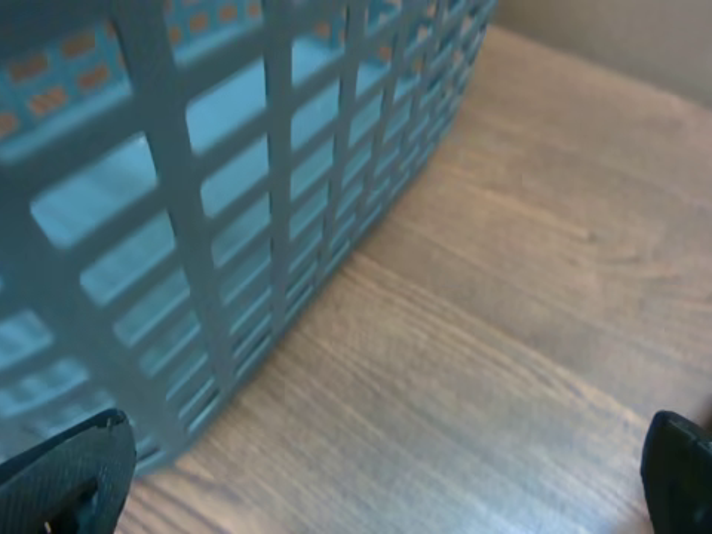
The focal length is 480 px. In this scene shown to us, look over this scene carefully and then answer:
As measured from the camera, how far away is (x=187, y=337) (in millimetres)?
159

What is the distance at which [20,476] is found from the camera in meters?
0.07

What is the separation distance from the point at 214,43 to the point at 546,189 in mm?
335

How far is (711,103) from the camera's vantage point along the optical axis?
47.3 cm

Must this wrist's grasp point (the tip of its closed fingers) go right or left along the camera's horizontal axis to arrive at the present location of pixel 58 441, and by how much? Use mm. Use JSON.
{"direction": "left", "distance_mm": 53}

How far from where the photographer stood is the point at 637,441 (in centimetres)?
25.6

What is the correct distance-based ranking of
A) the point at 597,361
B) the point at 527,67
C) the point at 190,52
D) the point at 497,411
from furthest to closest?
the point at 527,67 > the point at 597,361 > the point at 497,411 > the point at 190,52

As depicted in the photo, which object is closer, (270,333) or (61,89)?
(270,333)

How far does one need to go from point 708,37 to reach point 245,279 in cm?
51.9

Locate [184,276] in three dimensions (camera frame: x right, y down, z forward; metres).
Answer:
(-0.048, 0.003, 0.139)

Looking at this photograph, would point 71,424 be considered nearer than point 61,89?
Yes

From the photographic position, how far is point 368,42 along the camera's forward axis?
0.514 ft

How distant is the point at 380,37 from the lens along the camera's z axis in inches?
6.44

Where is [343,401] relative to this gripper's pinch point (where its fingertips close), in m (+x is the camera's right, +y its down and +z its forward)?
(-0.011, 0.040, 0.171)

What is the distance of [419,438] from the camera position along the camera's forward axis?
0.836 ft

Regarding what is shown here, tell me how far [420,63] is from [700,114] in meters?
0.41

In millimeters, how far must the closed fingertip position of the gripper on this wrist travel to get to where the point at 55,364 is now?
80

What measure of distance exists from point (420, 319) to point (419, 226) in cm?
8.0

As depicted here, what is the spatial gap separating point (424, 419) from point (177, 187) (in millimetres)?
196

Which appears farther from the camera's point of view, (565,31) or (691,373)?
(565,31)

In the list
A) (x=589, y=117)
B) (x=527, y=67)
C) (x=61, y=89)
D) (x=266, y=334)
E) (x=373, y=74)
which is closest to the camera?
(x=373, y=74)

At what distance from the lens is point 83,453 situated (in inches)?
3.24

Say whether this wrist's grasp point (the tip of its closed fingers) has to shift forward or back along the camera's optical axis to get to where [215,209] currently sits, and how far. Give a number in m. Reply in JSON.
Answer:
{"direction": "forward", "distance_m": 0.041}

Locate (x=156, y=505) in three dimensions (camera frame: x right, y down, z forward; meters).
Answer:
(-0.094, 0.113, 0.232)

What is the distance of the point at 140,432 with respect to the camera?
169mm

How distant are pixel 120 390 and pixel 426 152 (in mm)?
237

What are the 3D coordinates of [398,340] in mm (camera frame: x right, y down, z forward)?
(26, 44, 291)
